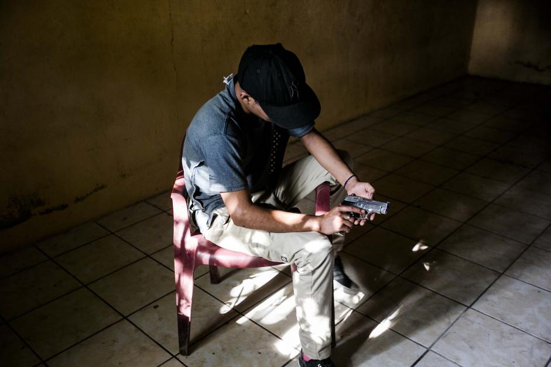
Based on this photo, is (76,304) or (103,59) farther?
(103,59)

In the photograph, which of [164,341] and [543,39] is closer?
[164,341]

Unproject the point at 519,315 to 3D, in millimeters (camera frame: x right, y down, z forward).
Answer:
(1049, 568, 2029)

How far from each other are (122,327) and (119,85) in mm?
1399

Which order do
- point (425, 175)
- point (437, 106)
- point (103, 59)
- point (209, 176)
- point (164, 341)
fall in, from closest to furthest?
point (209, 176)
point (164, 341)
point (103, 59)
point (425, 175)
point (437, 106)

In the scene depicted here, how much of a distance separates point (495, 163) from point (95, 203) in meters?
2.80

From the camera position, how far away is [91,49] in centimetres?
255

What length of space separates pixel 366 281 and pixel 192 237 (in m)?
0.95

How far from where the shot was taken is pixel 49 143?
2.54m

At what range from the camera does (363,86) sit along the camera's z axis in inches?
175

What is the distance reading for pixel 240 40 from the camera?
10.8 feet

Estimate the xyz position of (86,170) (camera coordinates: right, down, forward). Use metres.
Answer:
(-1.10, -0.07, 2.73)

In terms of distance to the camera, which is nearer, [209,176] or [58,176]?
[209,176]

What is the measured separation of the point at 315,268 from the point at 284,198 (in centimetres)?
52

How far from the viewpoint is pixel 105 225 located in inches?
110

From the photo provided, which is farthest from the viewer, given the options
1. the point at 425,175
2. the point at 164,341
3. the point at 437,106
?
the point at 437,106

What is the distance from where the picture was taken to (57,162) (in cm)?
259

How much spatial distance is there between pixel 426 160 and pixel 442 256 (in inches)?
50.3

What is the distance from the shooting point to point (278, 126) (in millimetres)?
1899

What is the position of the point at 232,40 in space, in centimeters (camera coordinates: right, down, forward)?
(-30, -98, 323)

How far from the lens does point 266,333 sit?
196cm

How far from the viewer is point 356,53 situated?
422 cm

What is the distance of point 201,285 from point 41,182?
1085 millimetres
